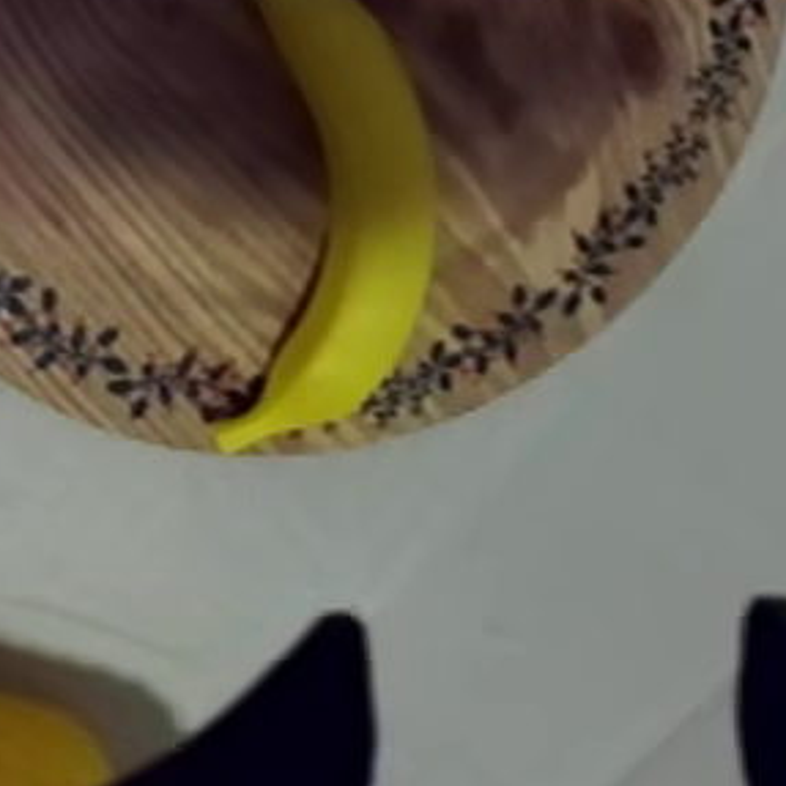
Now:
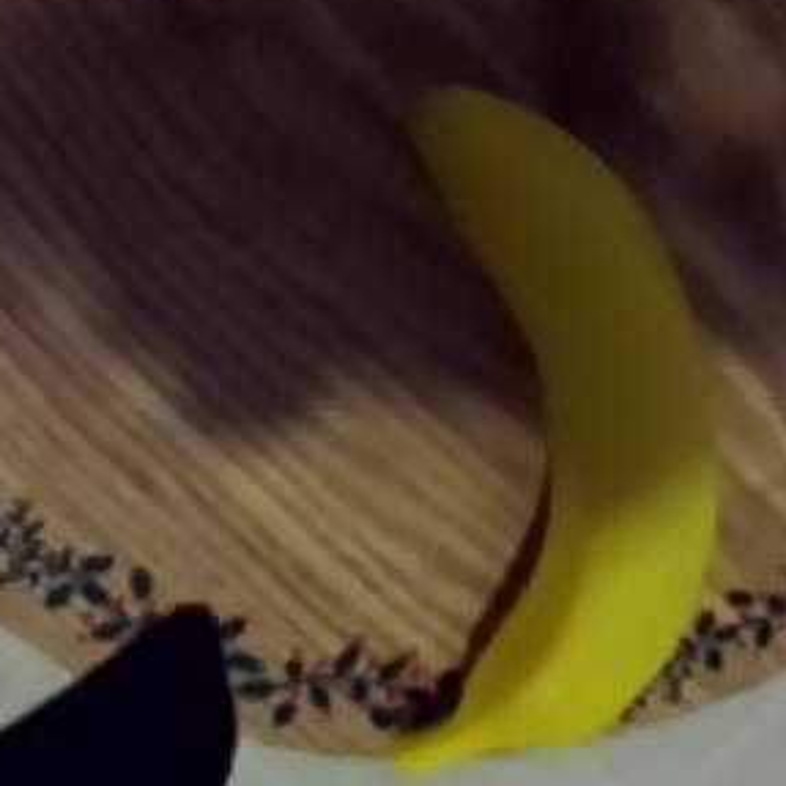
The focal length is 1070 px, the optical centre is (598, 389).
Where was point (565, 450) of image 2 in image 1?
[338, 207]
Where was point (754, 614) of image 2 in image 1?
[473, 346]
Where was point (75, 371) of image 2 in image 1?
[21, 142]
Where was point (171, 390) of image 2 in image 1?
[82, 159]
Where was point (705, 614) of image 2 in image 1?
[436, 343]
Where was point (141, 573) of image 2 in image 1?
[49, 292]
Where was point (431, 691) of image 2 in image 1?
[243, 393]
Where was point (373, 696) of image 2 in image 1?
[203, 396]
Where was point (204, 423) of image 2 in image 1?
[100, 183]
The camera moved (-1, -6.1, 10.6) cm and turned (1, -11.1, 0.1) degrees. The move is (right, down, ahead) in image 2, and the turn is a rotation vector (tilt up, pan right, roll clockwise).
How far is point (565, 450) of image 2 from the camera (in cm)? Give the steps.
Match in image 1: (338, 207)
Lens distortion: too large to triangulate
Depth ≈ 19.3 cm
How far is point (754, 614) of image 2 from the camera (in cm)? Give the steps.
Match in image 1: (473, 346)
Lens distortion: small
With the camera's turn undone = (473, 346) rotated by (-1, 11.1, -0.1) degrees = (681, 365)
Shift in y = 365 − 614 = -249 px
Pixels from centre = 365 − 389 = -24 px
Depth = (focal length × move down − pixels from centre × move ahead) ÷ shift = (1070 × (-6.1) − (-24) × 10.6) ÷ (-249) = (-6527 − (-254.4)) ÷ (-249) = -6272.6 ÷ (-249) = 25.2 cm
